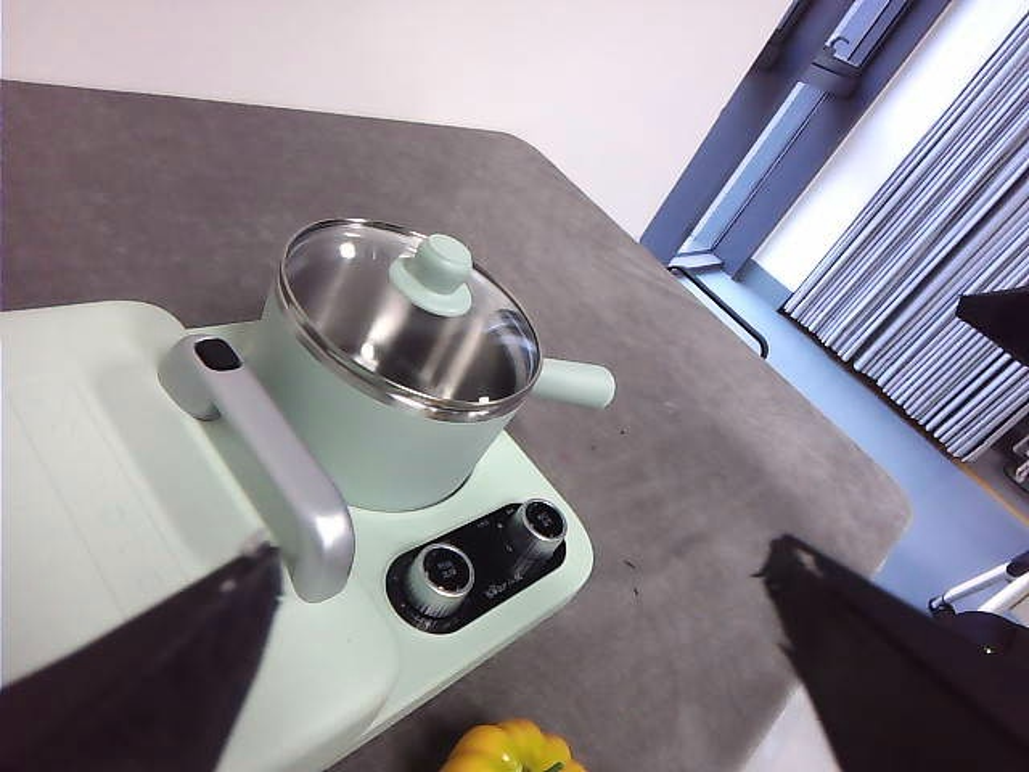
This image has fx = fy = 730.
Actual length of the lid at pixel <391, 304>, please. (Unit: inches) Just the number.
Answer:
6.0
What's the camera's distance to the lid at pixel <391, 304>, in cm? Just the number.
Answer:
39.8
